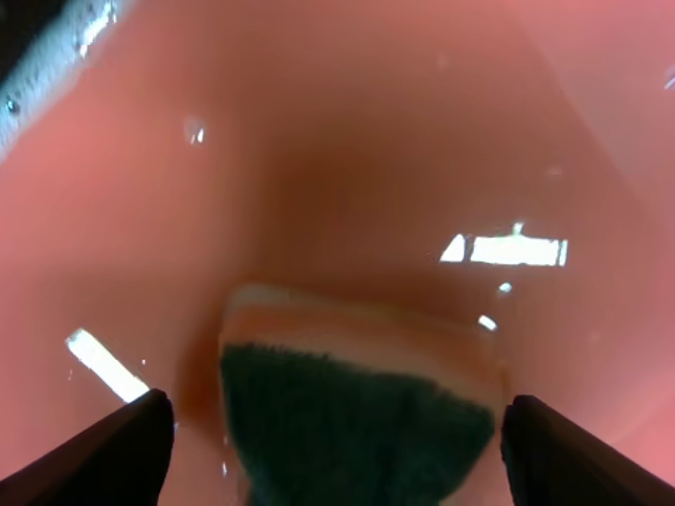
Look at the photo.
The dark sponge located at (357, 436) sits 1.9 centimeters from the gripper's fingertips.
